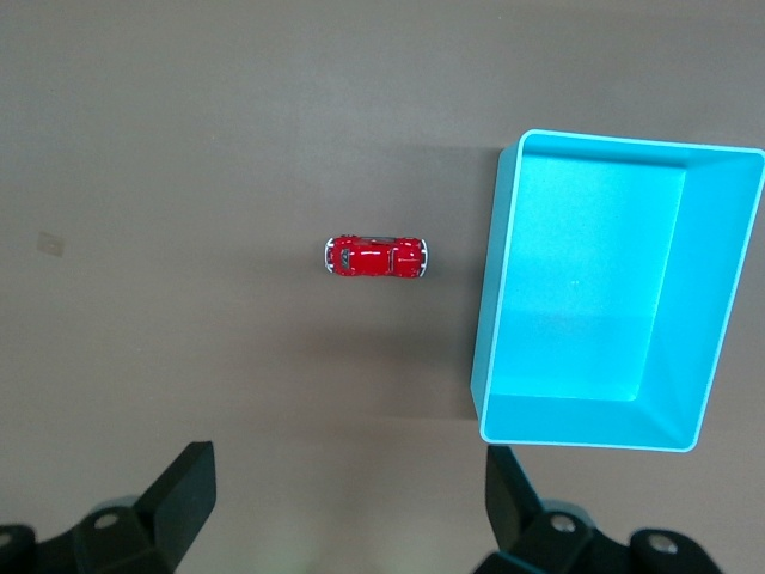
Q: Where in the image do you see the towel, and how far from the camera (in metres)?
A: I don't see any towel in this image.
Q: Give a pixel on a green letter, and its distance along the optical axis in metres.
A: I can't answer that: there isn't a green letter in the photo.
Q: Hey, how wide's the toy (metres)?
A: 0.042 meters
